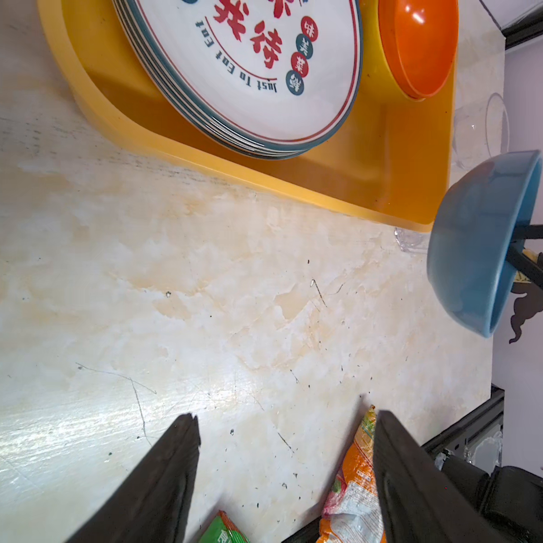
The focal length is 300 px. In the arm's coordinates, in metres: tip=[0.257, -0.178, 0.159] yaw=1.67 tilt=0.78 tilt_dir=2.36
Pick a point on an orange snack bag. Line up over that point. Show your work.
Orange snack bag: pixel (351, 523)
Where the gripper would land: (147, 338)
Offset right in the picture ≈ 0.197 m
Offset up in the picture ≈ -0.209 m
Picture right, in the arm's axes = (cos(yaw), sin(yaw)) = (cos(1.67), sin(1.67)) = (-0.099, 0.995)
Picture up, in the arm's axes = (-sin(yaw), cos(yaw)) = (-0.995, -0.099)
Move = offset right · picture right + offset up · picture up = 0.197 · (-0.099, 0.995) + (-0.209) · (-0.995, -0.099) = (0.188, 0.217) m
New position = tip + move = (0.257, -0.178) + (0.188, 0.217) = (0.445, 0.039) m
Distance to move = √(0.188² + 0.217²) = 0.287 m
Lined up to begin with (within 0.02 m)? 0.287 ≥ 0.02, so no
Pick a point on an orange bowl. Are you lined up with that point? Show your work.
Orange bowl: pixel (418, 23)
Where the gripper would land: (147, 338)
Offset right in the picture ≈ 0.263 m
Offset up in the picture ≈ 0.290 m
Picture right, in the arm's axes = (cos(yaw), sin(yaw)) = (cos(1.67), sin(1.67)) = (-0.099, 0.995)
Picture up, in the arm's axes = (-sin(yaw), cos(yaw)) = (-0.995, -0.099)
Move = offset right · picture right + offset up · picture up = 0.263 · (-0.099, 0.995) + 0.290 · (-0.995, -0.099) = (-0.315, 0.233) m
New position = tip + move = (0.257, -0.178) + (-0.315, 0.233) = (-0.058, 0.055) m
Distance to move = √((-0.315)² + 0.233²) = 0.392 m
Lined up (within 0.02 m)? 0.392 ≥ 0.02, so no
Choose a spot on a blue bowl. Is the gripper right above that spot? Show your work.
Blue bowl: pixel (487, 202)
Where the gripper would land: (147, 338)
Offset right in the picture ≈ 0.155 m
Offset up in the picture ≈ 0.083 m
Picture right, in the arm's axes = (cos(yaw), sin(yaw)) = (cos(1.67), sin(1.67)) = (-0.099, 0.995)
Picture up, in the arm's axes = (-sin(yaw), cos(yaw)) = (-0.995, -0.099)
Move = offset right · picture right + offset up · picture up = 0.155 · (-0.099, 0.995) + 0.083 · (-0.995, -0.099) = (-0.098, 0.146) m
New position = tip + move = (0.257, -0.178) + (-0.098, 0.146) = (0.159, -0.032) m
Distance to move = √((-0.098)² + 0.146²) = 0.176 m
Lined up (within 0.02 m)? 0.176 ≥ 0.02, so no
